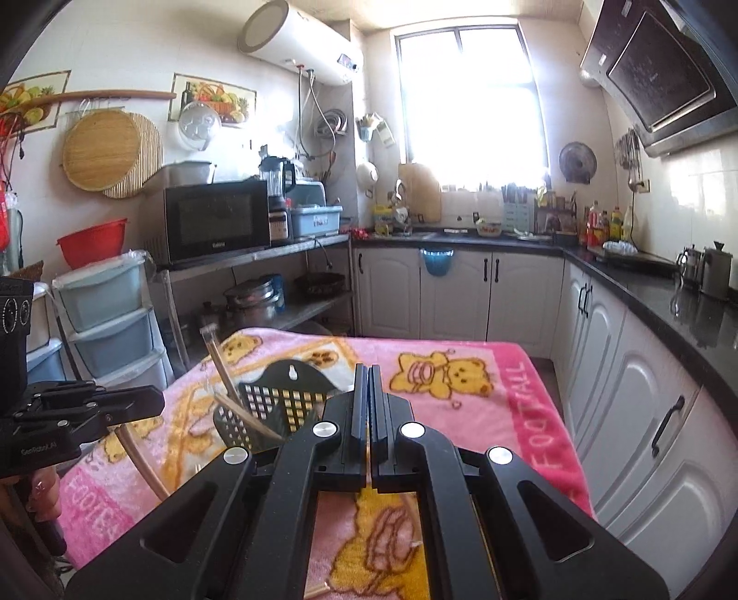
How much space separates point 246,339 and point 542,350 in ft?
4.946

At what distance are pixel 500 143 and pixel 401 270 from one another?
1.282m

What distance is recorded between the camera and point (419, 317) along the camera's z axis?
1695 millimetres

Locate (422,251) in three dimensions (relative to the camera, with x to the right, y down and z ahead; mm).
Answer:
(306, -283, 1507)

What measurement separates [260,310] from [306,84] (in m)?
1.534

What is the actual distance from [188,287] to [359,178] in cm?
137.1

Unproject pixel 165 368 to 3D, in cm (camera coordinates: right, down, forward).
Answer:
(-72.5, 23.2, 81.7)

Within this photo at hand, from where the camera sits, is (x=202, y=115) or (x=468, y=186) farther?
(x=468, y=186)

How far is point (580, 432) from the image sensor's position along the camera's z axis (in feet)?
2.192

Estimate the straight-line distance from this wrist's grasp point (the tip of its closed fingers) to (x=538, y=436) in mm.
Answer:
389

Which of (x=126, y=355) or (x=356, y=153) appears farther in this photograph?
(x=356, y=153)

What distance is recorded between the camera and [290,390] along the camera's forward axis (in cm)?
34.2

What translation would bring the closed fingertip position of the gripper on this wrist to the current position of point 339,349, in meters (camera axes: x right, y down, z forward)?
(-0.070, 0.078, 0.574)

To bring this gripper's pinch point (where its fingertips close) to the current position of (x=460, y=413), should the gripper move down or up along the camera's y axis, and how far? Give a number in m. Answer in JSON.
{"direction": "down", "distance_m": 0.151}

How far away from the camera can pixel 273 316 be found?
122.8 cm

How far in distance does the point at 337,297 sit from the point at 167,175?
1.153 meters

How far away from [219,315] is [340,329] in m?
0.784

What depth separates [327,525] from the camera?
0.255 meters

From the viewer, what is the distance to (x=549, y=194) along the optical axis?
1.496 meters

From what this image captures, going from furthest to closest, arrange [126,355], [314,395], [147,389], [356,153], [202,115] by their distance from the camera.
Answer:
[356,153] → [202,115] → [126,355] → [314,395] → [147,389]

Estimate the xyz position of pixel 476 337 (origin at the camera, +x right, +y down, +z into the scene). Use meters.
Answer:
(0.645, 0.198, 1.565)

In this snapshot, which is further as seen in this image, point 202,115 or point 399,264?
point 399,264

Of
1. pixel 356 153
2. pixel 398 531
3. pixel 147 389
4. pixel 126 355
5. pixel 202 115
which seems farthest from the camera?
pixel 356 153

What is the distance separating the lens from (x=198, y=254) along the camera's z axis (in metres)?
0.831

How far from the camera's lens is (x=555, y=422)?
0.364 meters

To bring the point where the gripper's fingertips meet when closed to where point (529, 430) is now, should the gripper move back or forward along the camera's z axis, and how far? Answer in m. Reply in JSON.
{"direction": "forward", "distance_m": 0.240}

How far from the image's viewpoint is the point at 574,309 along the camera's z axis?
102.4 cm
